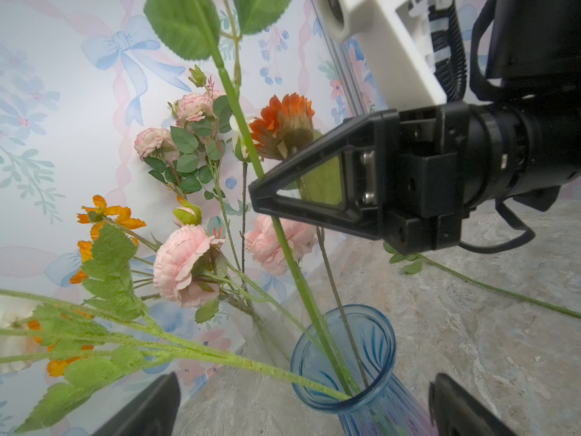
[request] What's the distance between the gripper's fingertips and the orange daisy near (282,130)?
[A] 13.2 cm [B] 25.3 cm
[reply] [B]
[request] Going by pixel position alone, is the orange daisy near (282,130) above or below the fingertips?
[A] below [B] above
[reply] [B]
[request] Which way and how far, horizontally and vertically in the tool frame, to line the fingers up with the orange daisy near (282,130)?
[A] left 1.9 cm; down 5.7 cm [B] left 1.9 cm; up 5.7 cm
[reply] [B]
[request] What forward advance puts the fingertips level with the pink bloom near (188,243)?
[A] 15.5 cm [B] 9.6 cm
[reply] [A]
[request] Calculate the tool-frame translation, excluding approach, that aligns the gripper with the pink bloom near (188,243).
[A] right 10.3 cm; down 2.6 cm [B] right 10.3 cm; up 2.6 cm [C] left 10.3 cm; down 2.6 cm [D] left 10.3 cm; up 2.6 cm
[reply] [C]
